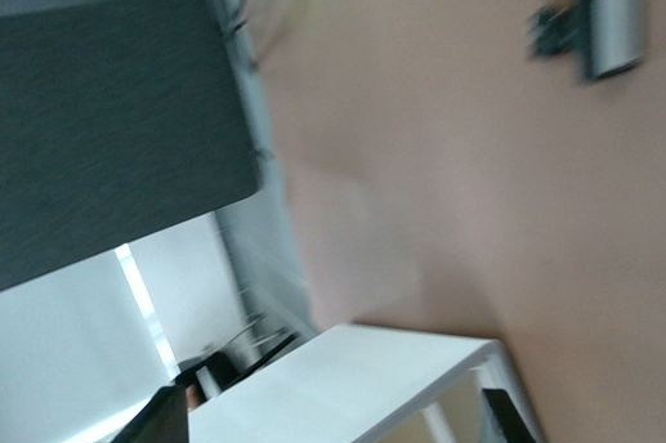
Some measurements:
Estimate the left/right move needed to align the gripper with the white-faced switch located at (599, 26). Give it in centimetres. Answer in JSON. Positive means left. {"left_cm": -12.9}
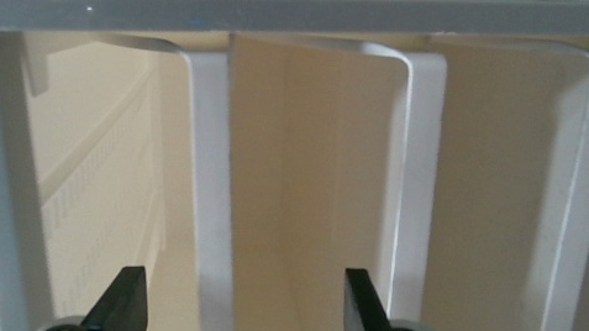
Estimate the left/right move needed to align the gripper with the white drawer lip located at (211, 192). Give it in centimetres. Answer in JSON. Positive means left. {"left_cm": 0.9}
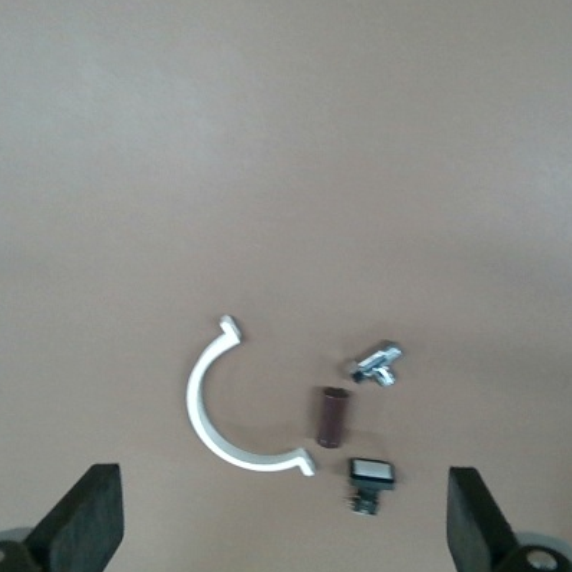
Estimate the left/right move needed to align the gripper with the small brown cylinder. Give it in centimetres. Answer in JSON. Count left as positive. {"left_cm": -2.1}
